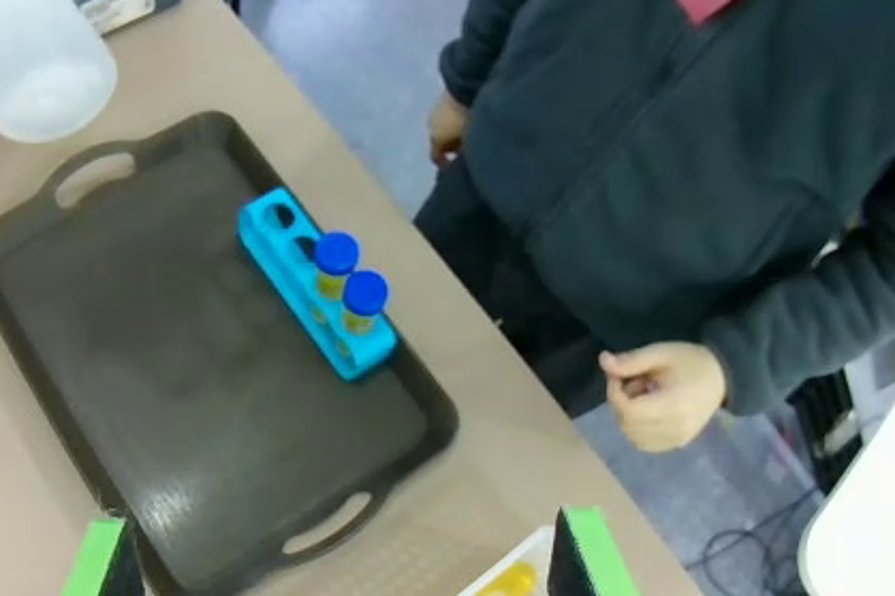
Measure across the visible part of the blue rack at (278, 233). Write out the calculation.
Actual span ≈ 17.4 cm
Opposite edges: (254, 201), (375, 363)
Span in pixels = √((375 - 254)² + (363 - 201)²) = 202 px
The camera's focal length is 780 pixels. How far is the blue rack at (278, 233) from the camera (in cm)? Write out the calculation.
Distance = focal length × actual span / span in pixels = 780 × 17.4 / 202 = 67.2 cm
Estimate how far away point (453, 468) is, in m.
0.647
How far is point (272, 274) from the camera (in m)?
0.678
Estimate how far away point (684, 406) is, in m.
0.564
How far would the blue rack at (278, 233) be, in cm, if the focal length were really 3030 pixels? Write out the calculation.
Distance = focal length × actual span / span in pixels = 3030 × 17.4 / 202 = 261.0 cm
